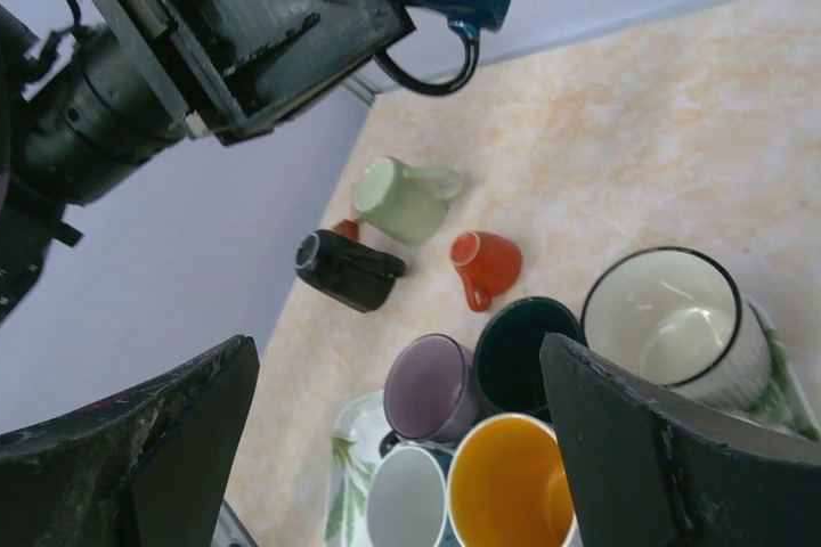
Operator: Would the yellow-lined mug at (x=510, y=500) need a longer hook than the orange mug at (x=487, y=255) to pull it in to the camera?
[A] no [B] yes
Robot: A
Operator: To nudge the orange mug at (x=487, y=255) with the gripper, which way should the gripper head, left or right, from the camera's view?
[A] left [B] right
Robot: B
Operator: If you faced the camera, which of your ears, left or right, would be nearer to the tray at (x=779, y=410)?
[A] left [B] right
Robot: A
